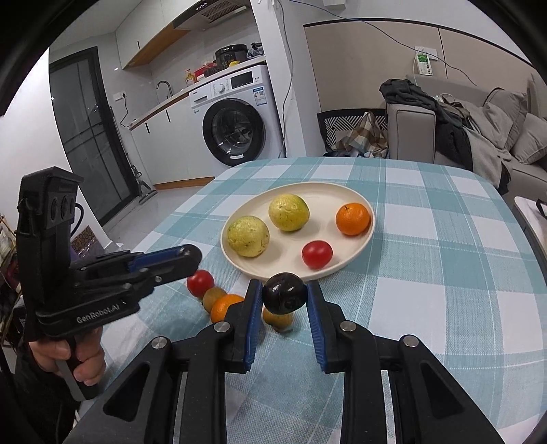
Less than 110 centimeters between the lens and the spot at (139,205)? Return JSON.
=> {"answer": false}
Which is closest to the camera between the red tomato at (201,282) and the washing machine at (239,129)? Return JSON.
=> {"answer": "red tomato"}
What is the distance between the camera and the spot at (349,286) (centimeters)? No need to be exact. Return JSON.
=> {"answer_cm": 20}
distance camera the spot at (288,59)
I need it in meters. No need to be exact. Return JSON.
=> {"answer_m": 0.82}
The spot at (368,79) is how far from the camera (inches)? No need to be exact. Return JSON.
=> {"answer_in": 43}
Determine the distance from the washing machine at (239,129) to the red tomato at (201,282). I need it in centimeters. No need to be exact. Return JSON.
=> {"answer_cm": 142}
